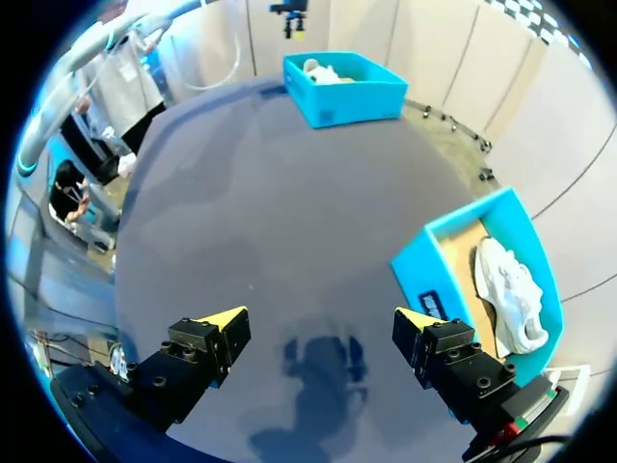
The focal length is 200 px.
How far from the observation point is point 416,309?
301 mm

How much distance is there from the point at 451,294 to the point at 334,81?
0.627 m

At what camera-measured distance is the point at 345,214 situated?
15.63 inches

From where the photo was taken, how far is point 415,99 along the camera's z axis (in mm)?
1919

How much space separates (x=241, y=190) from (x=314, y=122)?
0.275 metres

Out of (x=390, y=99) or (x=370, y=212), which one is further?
(x=390, y=99)

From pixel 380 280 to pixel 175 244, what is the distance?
0.423 meters

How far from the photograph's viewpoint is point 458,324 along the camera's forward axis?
7.6cm

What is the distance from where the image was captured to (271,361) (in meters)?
0.281

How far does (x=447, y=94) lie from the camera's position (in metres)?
1.615

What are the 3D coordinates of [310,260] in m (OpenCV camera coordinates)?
(-0.020, 0.041, 0.356)

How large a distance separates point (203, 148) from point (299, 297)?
1.639 ft

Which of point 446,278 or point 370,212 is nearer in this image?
point 446,278

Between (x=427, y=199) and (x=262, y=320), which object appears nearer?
(x=262, y=320)

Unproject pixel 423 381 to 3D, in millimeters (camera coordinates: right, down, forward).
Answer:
(48, 68, 69)

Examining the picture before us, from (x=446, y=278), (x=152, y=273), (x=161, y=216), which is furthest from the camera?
(x=161, y=216)

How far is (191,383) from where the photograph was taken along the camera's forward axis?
46mm

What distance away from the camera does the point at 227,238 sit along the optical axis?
0.368 metres

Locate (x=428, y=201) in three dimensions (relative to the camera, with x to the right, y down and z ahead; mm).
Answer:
(247, -84, 421)

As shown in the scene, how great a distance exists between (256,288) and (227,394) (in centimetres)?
21.2

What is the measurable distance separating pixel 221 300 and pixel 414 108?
2.805 metres

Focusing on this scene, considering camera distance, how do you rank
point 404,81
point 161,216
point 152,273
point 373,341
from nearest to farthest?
point 373,341
point 152,273
point 161,216
point 404,81

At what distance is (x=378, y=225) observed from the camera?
390 mm
